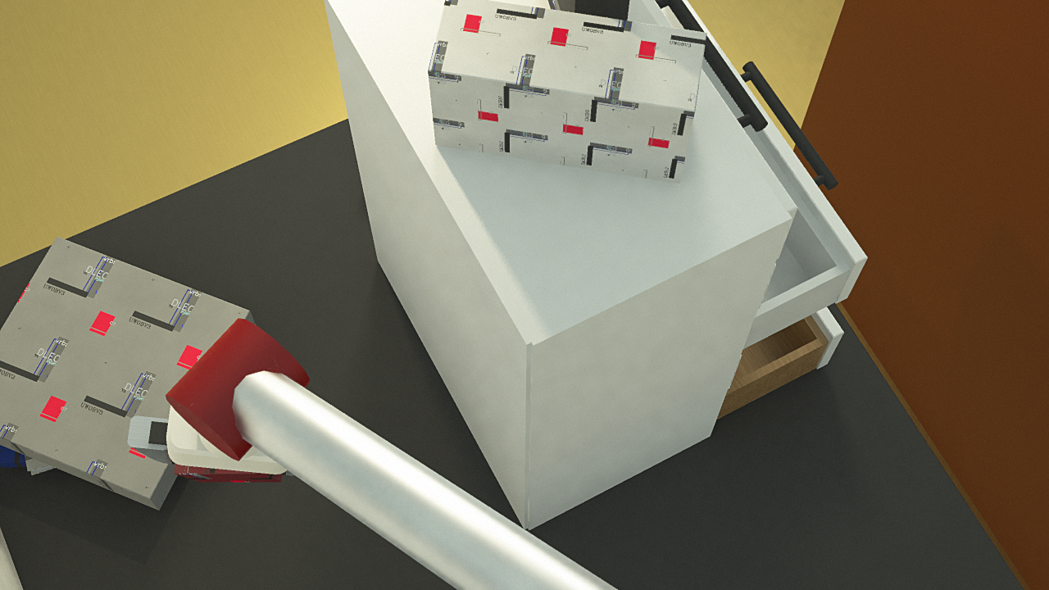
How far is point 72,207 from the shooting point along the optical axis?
2.376 meters

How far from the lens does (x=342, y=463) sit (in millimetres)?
822

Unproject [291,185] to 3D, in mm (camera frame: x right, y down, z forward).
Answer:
(-243, -114, 1490)

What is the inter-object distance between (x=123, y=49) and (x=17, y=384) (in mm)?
1304

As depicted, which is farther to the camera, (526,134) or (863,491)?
(863,491)

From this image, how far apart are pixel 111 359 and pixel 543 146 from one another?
0.572 m

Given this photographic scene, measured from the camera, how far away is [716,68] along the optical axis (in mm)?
1067

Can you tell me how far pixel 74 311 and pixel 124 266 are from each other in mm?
63

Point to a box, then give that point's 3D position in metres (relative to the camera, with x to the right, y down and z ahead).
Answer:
[100, 365], at (-0.396, 0.065, 1.337)

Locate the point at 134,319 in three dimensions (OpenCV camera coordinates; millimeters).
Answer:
(-369, 24, 1356)

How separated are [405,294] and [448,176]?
1.346 ft

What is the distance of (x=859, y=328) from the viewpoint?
7.499ft

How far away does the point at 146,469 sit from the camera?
1295 millimetres

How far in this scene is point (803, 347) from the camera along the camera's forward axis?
4.391ft

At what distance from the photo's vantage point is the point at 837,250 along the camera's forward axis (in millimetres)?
1180

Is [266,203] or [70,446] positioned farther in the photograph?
[266,203]

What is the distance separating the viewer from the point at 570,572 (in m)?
0.738

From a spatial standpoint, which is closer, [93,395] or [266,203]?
[93,395]
